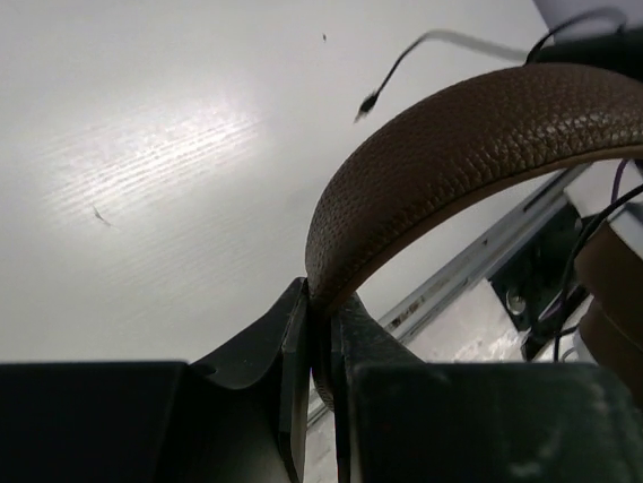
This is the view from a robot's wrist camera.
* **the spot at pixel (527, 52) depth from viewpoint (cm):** 60.2
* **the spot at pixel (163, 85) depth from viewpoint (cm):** 36.0
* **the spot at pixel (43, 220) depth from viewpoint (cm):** 30.4
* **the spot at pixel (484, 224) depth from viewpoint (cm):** 49.4
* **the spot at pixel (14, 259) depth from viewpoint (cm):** 29.2
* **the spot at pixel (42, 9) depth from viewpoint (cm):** 33.1
